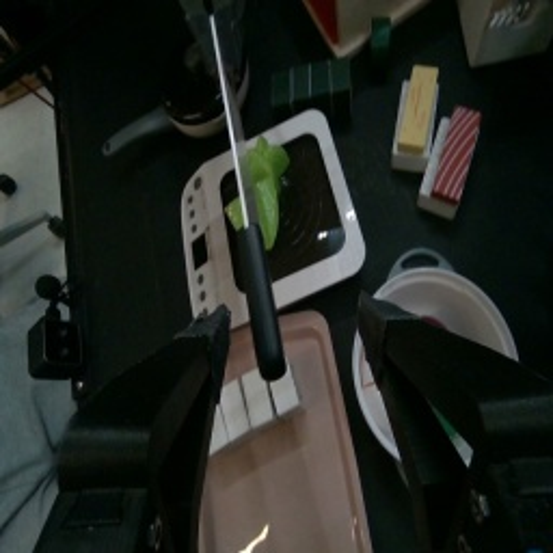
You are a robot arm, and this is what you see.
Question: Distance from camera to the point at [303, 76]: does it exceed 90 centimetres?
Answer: no

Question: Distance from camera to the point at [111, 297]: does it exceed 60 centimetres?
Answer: no

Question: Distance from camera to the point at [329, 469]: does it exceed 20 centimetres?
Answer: yes

